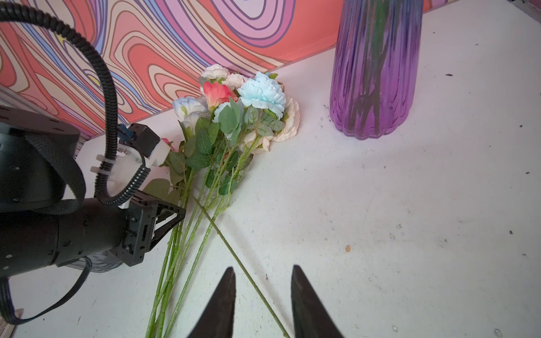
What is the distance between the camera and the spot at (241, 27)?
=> 16.5 in
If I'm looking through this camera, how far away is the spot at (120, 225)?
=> 8.4 in
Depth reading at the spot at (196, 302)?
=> 10.7 in
